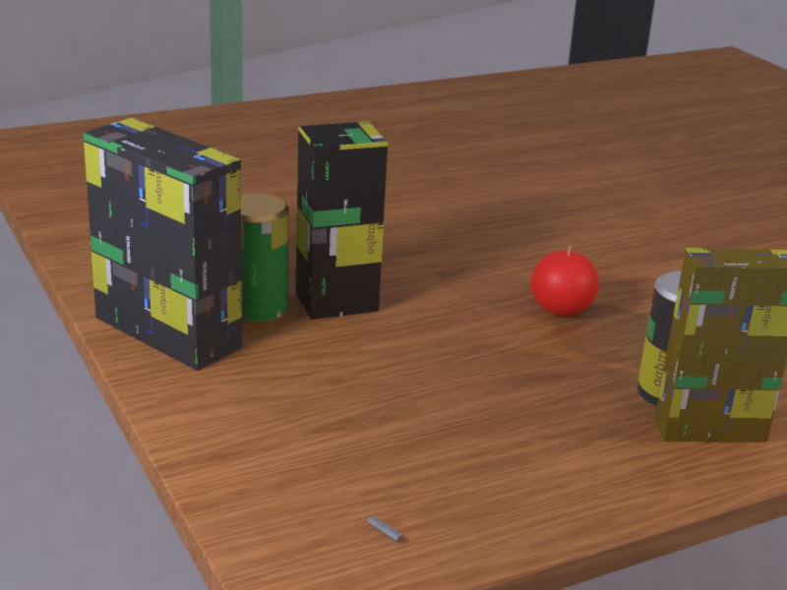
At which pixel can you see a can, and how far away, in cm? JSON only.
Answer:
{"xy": [264, 258], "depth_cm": 124.9}

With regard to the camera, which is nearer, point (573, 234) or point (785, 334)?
point (785, 334)

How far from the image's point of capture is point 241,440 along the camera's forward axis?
1103 millimetres

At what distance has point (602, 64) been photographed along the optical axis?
2.15 m

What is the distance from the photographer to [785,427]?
45.99 inches

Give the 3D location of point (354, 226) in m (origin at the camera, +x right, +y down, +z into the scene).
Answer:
(-0.039, -0.069, 1.266)

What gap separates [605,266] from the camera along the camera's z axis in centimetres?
145.0

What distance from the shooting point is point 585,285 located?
1.30 m

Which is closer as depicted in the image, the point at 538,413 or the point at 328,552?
the point at 328,552

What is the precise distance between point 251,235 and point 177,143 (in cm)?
12.2

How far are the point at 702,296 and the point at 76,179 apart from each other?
866mm

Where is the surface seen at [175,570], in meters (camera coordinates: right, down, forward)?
(-0.390, 0.494, 2.232)

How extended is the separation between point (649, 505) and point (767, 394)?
0.538 ft

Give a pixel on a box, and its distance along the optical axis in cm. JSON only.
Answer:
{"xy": [339, 218], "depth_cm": 125.7}

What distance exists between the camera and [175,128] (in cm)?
177.2

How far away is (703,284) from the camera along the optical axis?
106.0 centimetres

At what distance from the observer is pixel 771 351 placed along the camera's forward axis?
109.7cm

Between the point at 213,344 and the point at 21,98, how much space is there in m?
3.33
